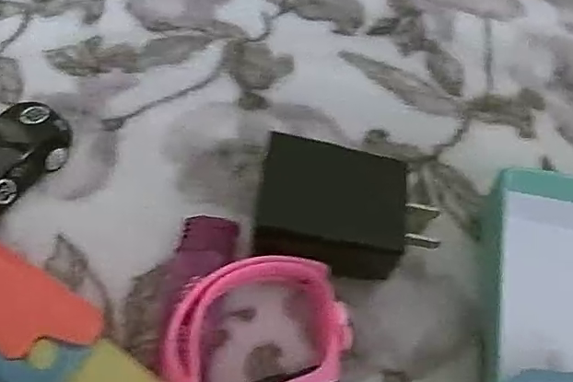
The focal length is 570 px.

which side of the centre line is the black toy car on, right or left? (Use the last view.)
Left
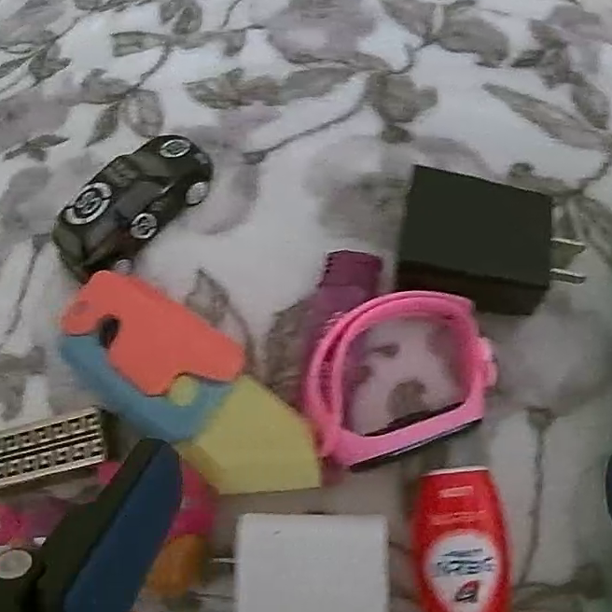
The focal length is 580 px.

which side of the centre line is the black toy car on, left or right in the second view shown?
Left
